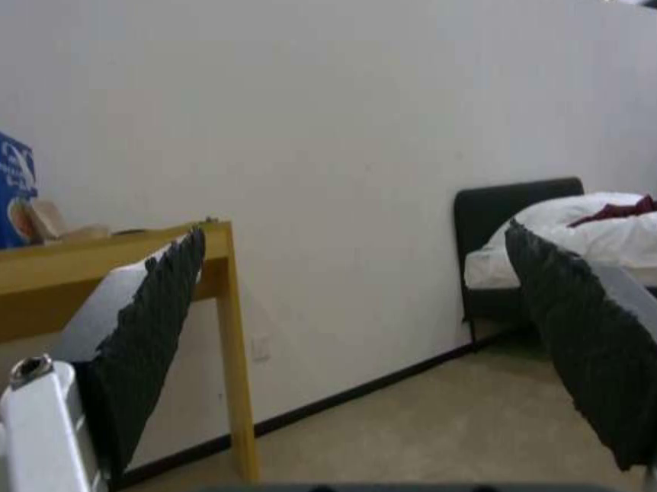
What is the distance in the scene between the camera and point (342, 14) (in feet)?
7.151

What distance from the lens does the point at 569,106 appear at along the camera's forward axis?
9.748ft

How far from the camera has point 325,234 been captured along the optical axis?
79.29 inches

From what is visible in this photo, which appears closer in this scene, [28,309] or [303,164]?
[28,309]

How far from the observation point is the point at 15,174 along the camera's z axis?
4.105 feet

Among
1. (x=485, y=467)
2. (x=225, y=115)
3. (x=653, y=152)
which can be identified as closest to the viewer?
(x=485, y=467)

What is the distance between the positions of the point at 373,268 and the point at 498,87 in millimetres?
1463

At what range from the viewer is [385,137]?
222.2cm

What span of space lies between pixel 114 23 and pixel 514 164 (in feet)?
8.301

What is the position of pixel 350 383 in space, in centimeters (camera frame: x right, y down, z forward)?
(12.2, 55.5, 200.6)

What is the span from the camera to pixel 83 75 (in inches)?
63.27

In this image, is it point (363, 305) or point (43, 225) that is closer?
point (43, 225)

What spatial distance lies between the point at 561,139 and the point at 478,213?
108.6 cm

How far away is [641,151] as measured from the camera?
3324mm

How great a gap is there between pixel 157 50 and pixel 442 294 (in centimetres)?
185.1

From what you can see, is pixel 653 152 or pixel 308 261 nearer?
pixel 308 261

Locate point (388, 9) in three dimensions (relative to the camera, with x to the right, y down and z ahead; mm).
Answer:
(378, -1119, 2319)

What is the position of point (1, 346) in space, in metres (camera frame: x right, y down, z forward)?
(-1.326, 0.307, 1.493)

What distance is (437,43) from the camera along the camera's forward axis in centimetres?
246.0

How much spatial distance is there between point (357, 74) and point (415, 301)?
106.8cm

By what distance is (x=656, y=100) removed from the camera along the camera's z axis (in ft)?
11.464

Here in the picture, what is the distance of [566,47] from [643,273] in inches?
84.49

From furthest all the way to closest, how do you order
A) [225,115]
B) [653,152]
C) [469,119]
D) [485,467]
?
[653,152] → [469,119] → [225,115] → [485,467]
